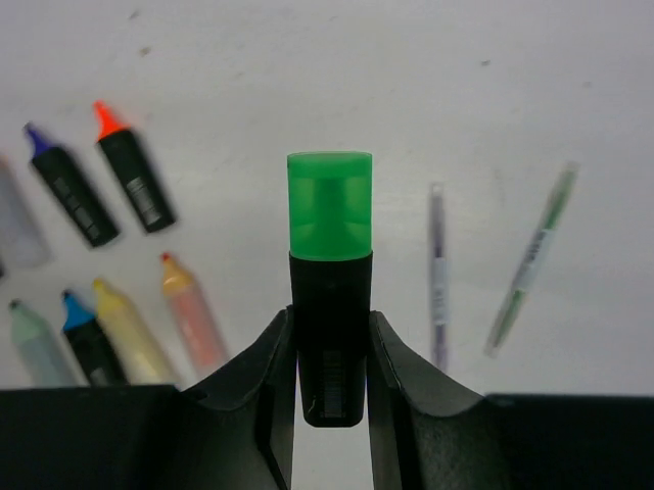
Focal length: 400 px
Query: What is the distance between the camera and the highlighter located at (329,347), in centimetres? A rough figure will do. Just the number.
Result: 14
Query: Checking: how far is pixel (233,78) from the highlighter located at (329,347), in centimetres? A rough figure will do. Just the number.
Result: 23
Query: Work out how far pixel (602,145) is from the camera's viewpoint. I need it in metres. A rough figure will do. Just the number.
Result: 0.29
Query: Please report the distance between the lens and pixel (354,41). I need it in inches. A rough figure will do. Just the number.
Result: 11
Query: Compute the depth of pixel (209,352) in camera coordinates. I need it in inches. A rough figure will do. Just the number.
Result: 11
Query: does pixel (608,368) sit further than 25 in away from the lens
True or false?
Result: false
